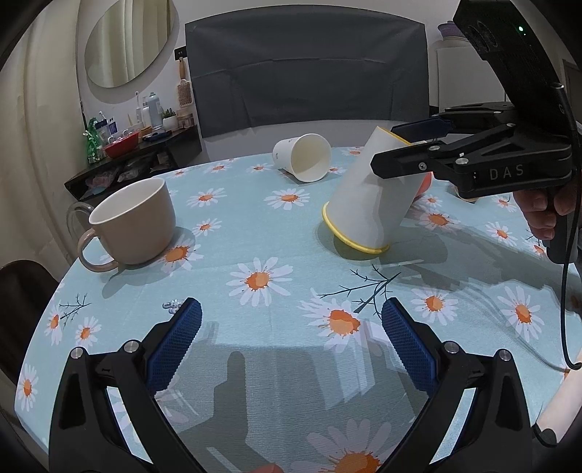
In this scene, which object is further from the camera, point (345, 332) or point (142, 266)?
point (142, 266)

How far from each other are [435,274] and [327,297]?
100 mm

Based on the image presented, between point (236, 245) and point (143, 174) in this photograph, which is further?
point (143, 174)

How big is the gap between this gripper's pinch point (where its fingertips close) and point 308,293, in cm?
3.9

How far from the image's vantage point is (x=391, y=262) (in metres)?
0.184

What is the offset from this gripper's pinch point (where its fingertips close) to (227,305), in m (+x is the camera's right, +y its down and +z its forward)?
(-0.048, 0.017, 0.030)

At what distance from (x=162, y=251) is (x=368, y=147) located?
23.0 centimetres

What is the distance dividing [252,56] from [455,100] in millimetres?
989

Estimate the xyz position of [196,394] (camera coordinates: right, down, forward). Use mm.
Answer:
(-57, 96, 102)

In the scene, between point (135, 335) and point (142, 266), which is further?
point (142, 266)

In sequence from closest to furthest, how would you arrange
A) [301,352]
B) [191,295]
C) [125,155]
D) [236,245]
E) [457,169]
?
[457,169], [301,352], [191,295], [236,245], [125,155]

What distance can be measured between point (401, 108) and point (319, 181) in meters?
0.936

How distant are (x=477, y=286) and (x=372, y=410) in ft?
0.468

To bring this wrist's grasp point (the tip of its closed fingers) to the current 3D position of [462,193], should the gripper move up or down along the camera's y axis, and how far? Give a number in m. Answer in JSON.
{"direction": "up", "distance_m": 0.056}

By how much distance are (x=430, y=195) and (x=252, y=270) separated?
0.275 metres

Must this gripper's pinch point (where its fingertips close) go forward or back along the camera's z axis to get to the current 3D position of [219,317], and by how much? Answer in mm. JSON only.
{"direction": "forward", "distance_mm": 22}

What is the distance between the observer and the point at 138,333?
0.447 feet

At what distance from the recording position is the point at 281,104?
869 millimetres

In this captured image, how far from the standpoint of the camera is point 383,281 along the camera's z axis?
0.167 m

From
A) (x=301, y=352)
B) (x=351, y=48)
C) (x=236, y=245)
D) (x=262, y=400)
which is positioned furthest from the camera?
(x=351, y=48)

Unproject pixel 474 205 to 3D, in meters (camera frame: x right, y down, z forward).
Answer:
(0.279, -0.049, 0.255)

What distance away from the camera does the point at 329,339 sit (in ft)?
0.436

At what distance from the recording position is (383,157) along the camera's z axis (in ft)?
0.433

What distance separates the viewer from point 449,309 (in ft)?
0.440

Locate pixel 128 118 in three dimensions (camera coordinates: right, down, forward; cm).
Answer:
(-78.5, -57.6, 75.9)

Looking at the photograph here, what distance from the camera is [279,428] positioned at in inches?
3.42

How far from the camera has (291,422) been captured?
3.52 inches
